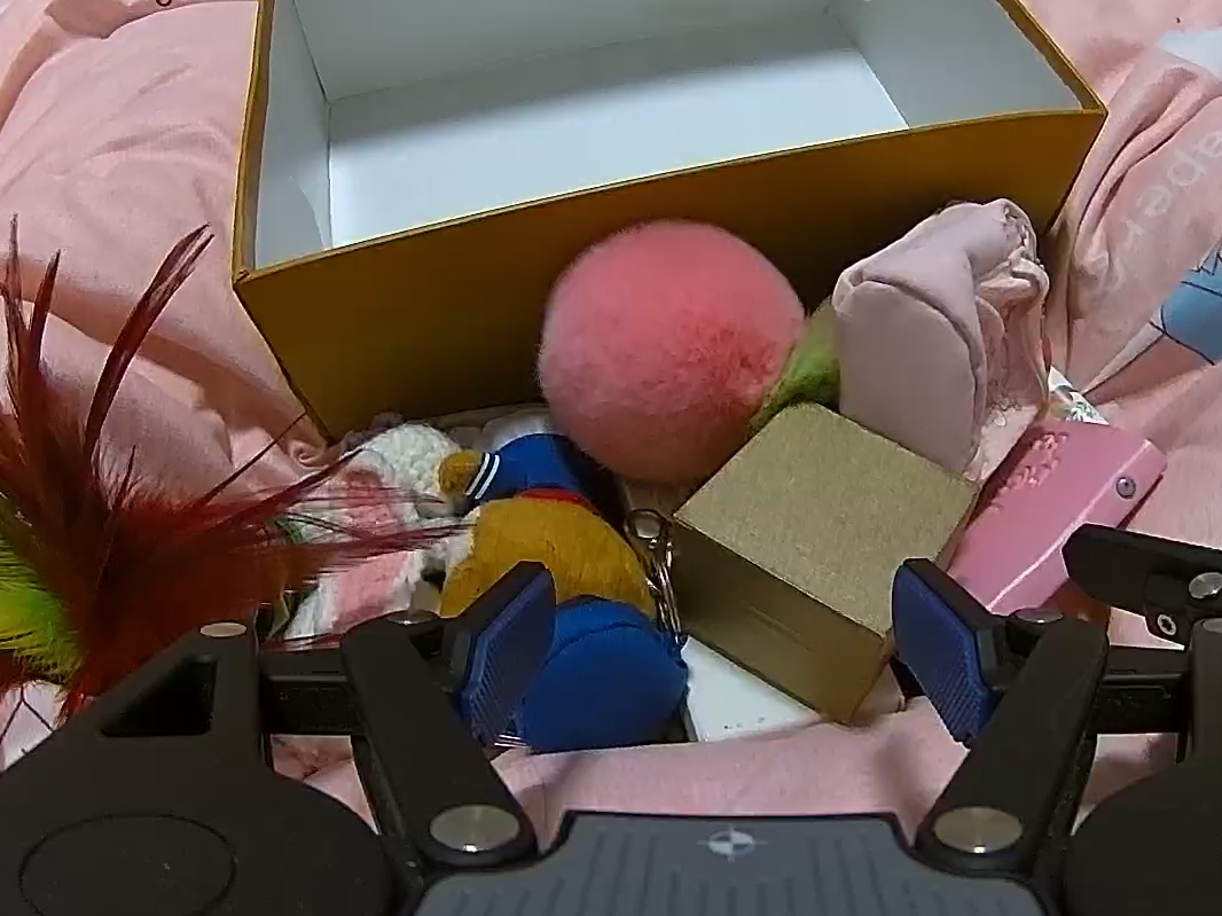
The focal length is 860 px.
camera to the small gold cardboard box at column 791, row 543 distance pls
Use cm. 19.7
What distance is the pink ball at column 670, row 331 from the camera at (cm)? 23.0
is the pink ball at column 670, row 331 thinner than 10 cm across Yes
